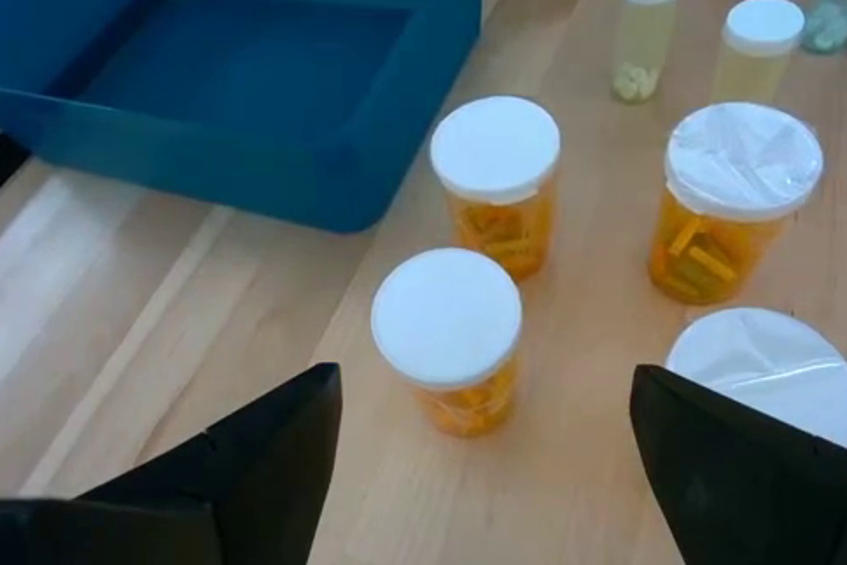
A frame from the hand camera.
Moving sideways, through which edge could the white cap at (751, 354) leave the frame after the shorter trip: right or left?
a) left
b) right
b
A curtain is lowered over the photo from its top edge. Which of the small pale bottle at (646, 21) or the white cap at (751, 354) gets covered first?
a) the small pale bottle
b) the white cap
a
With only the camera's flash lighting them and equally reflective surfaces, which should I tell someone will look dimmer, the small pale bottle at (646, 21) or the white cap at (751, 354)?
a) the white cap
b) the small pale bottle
b
